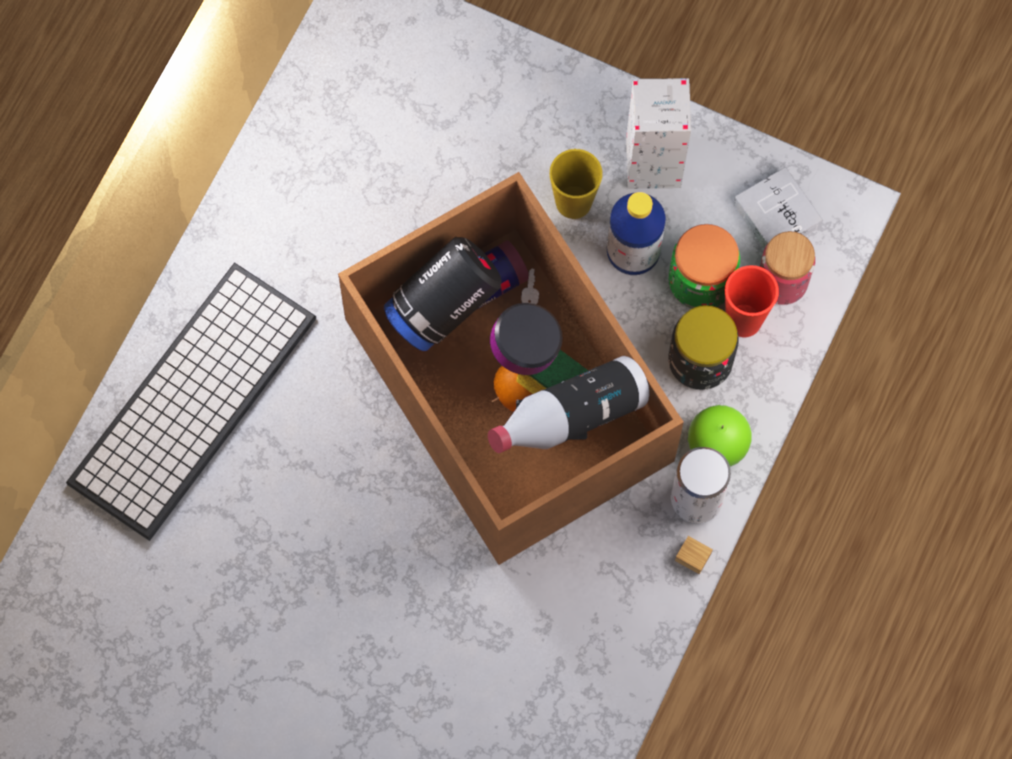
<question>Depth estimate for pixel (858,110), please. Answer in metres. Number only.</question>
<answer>4.56</answer>
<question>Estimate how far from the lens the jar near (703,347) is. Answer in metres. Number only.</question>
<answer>3.37</answer>
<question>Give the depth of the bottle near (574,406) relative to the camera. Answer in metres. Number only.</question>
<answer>3.24</answer>
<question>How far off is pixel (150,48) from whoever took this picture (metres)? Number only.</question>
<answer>4.58</answer>
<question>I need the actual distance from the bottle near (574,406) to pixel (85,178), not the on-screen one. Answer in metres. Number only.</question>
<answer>1.54</answer>
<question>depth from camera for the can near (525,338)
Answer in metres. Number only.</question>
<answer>3.33</answer>
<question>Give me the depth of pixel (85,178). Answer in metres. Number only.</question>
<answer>4.51</answer>
